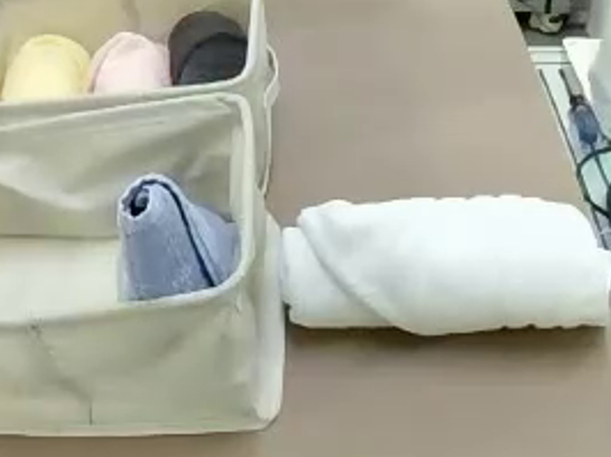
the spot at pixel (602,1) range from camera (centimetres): 238.4
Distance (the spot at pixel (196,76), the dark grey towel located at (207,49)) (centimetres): 3.9
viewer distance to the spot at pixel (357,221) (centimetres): 58.8
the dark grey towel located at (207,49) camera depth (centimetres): 76.2
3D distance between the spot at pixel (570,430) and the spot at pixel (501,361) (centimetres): 7.5
